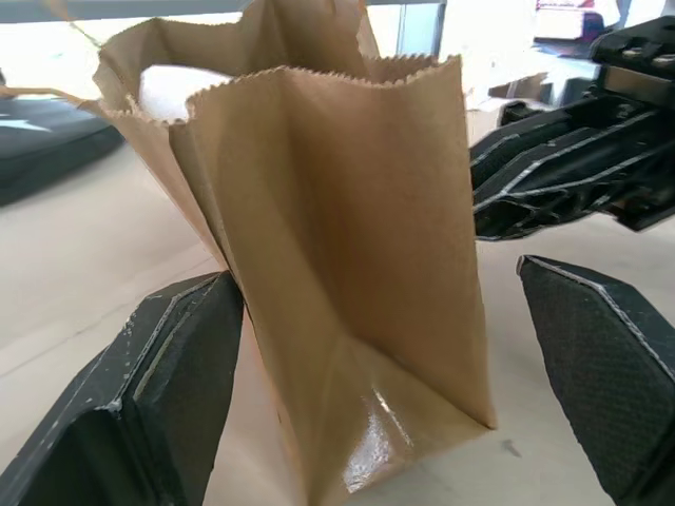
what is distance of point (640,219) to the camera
About 14.0 centimetres

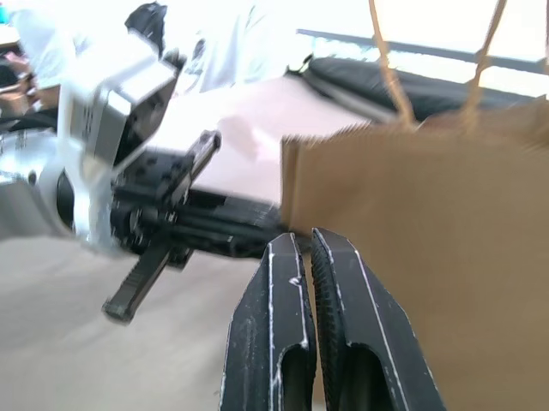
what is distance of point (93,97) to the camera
About 12.9 centimetres

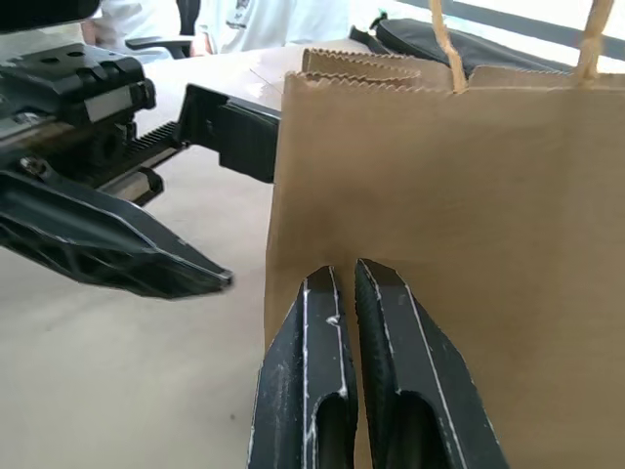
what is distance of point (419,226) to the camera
About 9.7 centimetres

